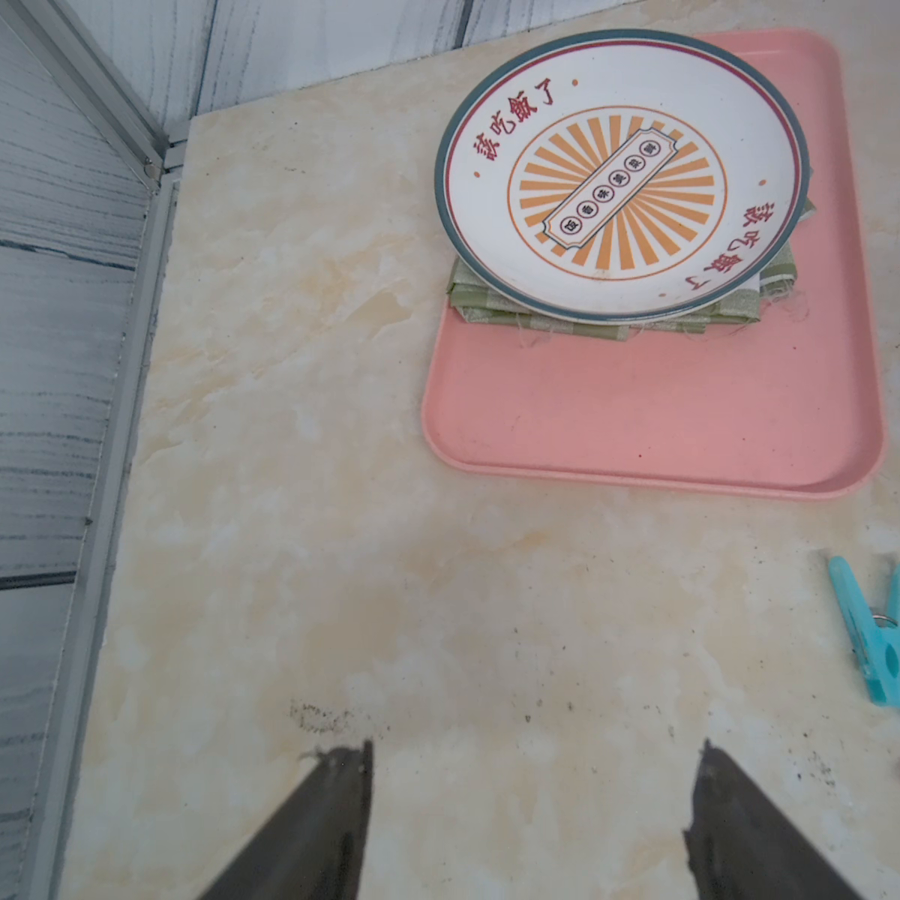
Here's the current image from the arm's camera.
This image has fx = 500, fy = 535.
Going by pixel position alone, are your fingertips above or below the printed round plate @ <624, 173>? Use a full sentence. The fingertips appear below the printed round plate @ <624, 173> in the camera image.
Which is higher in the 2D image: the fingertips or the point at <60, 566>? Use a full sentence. In the 2D image, the point at <60, 566> appears higher than the fingertips.
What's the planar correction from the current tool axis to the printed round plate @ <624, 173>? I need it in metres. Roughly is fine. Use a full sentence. The in-plane displacement from the gripper axis to the printed round plate @ <624, 173> amounts to 0.07 m to the right and 0.10 m up.
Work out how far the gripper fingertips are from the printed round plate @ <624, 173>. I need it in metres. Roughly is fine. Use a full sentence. Measured at the fingertips, my distance to the printed round plate @ <624, 173> is 0.29 m.
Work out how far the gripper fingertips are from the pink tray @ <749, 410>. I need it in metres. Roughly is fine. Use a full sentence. Measured at the fingertips, my distance to the pink tray @ <749, 410> is 0.21 m.
